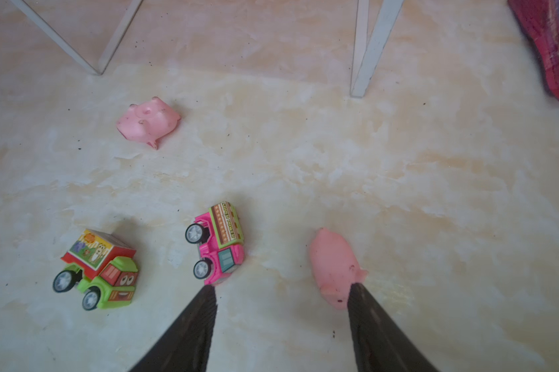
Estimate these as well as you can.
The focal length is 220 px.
The pink pig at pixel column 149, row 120 is the target; the vertical direction the pink car needs to travel in the image is up.
To bring the pink pig to the horizontal middle of the image, push it to the right.
